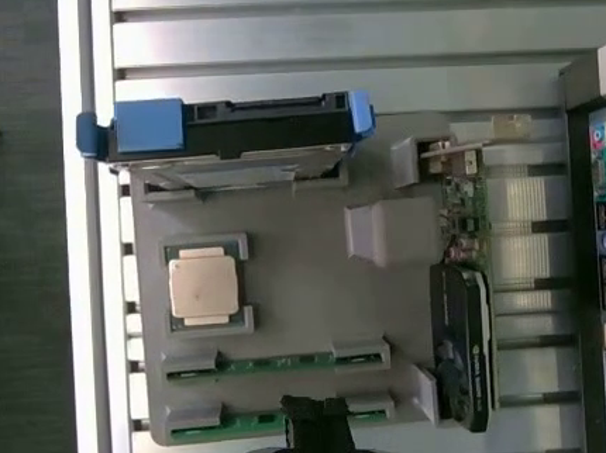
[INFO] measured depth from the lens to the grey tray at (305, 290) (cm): 37.1
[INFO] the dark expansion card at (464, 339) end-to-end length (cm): 9.2
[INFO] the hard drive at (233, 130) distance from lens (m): 0.225
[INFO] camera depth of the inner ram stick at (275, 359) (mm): 362
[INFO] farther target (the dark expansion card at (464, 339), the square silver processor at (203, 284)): square silver processor
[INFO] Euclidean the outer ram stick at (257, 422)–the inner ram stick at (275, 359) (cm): 4.1
